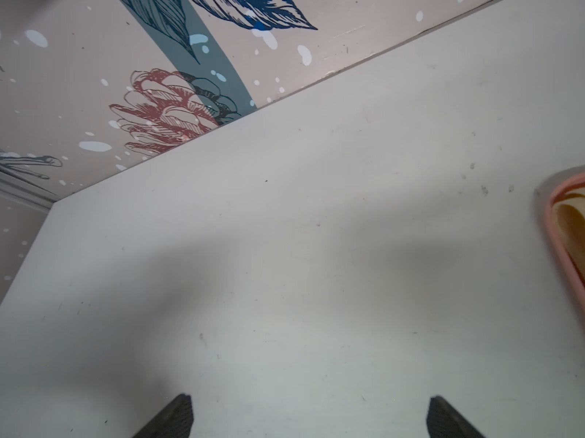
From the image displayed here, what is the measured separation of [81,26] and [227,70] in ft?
0.66

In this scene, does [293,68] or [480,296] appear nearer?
[480,296]

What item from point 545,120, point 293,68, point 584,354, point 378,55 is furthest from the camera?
point 293,68

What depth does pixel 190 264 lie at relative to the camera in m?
0.33

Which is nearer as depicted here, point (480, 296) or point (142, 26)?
point (480, 296)

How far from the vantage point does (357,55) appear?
364 millimetres

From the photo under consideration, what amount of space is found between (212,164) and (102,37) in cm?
22.9

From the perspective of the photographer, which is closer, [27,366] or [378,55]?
[378,55]

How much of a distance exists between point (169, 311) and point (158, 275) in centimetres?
6.0

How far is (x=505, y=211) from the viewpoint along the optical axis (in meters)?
0.18

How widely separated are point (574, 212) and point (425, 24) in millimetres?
307

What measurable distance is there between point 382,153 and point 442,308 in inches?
5.99

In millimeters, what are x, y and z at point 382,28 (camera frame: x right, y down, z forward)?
(128, -251, 336)

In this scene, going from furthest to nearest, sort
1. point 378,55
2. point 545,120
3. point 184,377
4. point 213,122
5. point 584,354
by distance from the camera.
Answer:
point 213,122
point 378,55
point 184,377
point 545,120
point 584,354

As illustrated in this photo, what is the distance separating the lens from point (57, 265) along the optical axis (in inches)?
19.71

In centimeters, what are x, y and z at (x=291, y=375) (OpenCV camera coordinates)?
(0.0, 12.4, 21.0)

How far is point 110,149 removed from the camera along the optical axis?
0.56 meters

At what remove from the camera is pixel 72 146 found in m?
0.56

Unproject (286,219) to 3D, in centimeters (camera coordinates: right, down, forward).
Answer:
(-0.6, 0.0, 28.3)

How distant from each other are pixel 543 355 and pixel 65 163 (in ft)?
2.73

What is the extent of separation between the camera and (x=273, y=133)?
360mm

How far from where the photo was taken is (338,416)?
182 mm

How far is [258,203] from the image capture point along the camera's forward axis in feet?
1.03
